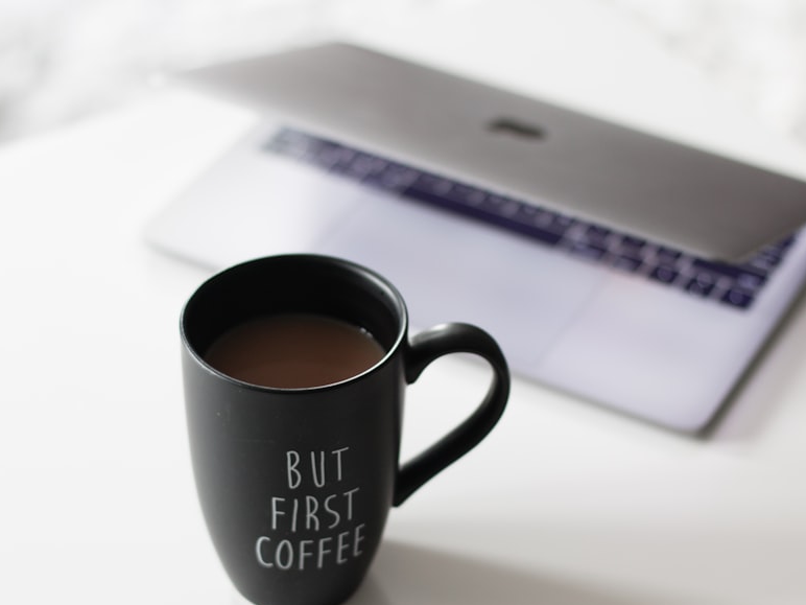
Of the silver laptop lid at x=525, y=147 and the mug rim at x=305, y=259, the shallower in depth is the mug rim.
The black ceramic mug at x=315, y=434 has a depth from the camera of 59.0 cm.
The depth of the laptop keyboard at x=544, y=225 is 82.3 cm.
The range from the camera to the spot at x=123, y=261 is 80.6 cm.
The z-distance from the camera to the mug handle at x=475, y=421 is 63.0 cm.
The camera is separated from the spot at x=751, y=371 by 75.8 cm.
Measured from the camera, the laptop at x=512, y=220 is 82.5 cm away.
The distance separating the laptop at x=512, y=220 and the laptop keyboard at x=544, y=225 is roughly 1.5 cm.
